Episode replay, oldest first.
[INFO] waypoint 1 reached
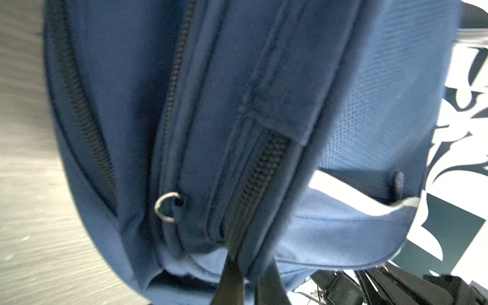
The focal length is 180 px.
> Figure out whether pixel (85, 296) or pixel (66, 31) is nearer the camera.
Pixel (66, 31) is the nearer one.
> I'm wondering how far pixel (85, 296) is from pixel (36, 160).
It comes to 0.107 m.
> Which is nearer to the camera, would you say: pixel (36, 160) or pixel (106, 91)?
Pixel (106, 91) is nearer the lens.
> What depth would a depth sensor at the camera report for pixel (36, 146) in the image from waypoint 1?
Somewhere near 0.087 m.
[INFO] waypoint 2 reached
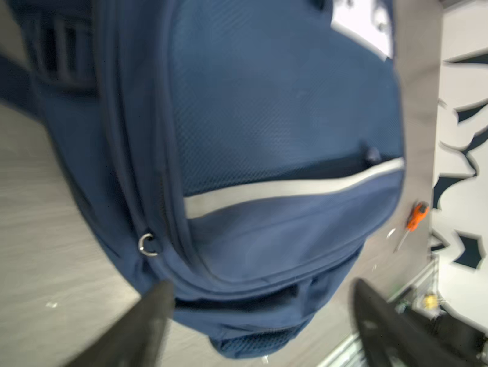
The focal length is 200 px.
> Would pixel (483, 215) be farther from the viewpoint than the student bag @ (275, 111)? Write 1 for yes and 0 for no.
1
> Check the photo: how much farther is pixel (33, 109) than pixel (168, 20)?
0.051 m farther.
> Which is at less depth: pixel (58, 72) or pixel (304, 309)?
That would be pixel (58, 72).
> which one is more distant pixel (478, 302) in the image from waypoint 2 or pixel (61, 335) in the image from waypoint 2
Pixel (478, 302) in the image from waypoint 2 sits farther back.
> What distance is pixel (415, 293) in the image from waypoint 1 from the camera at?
I'd say 0.155 m.
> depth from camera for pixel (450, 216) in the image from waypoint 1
I'd estimate 0.567 m.
